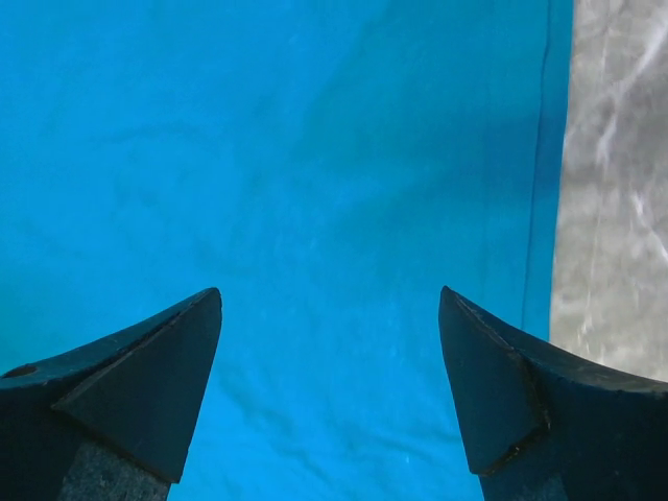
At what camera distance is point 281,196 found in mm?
216

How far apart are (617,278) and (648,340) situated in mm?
40

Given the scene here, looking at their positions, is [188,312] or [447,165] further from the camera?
[447,165]

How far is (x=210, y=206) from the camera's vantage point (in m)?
0.225

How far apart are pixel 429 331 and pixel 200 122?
16.5 centimetres

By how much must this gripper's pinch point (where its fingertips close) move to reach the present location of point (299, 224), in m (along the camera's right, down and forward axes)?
(-0.018, -0.031, 0.070)

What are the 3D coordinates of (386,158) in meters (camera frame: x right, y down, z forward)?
(0.021, -0.044, 0.198)

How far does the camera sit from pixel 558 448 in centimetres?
6.6

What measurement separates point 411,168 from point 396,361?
0.114 meters

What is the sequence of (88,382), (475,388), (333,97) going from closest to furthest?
(88,382) < (475,388) < (333,97)

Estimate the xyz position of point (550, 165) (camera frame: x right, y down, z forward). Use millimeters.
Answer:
(95, -38, 185)

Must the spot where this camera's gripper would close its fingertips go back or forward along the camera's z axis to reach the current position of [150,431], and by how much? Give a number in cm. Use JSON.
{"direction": "back", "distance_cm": 5.4}

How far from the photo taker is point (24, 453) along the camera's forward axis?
60 millimetres

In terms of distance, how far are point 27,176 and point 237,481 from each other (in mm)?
254

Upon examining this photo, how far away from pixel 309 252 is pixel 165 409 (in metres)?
0.130

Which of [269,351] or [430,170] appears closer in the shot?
[430,170]

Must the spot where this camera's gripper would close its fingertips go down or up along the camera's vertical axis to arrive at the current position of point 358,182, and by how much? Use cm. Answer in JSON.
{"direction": "up", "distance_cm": 5.2}

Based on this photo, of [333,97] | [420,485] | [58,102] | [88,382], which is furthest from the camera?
[420,485]

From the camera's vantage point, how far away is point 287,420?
0.903 ft

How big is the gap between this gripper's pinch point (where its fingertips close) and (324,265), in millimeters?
77

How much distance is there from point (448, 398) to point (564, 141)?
6.09 inches

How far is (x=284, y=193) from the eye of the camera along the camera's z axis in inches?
8.45

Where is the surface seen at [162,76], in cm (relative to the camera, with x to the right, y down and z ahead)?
(-9.0, -8.6, 20.3)

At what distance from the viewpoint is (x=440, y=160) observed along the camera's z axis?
19.4cm

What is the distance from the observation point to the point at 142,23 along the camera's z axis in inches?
7.70

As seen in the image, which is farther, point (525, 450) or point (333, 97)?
point (333, 97)

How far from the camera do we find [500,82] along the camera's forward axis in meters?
0.177
